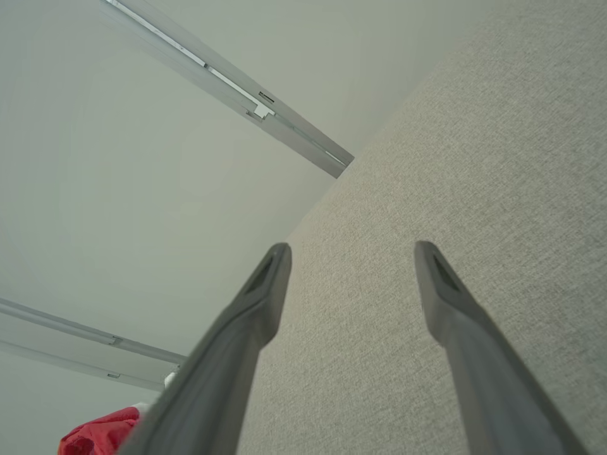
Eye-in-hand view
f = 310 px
Operator: Which is at a greater distance from the camera, the spot at (372,273) or the spot at (155,196)?
Robot: That would be the spot at (155,196).
Operator: Guess how far the wall rail at (45,337) is from the lens. (Unit: centimeters)
Robot: I'd estimate 109.6 centimetres.
Operator: What's the depth to the spot at (162,137) (centimeters)?
Robot: 72.1 centimetres or so.
Operator: From where the camera is, is the spot at (324,316) the more distant one compared to the spot at (319,43)?
Robot: No.
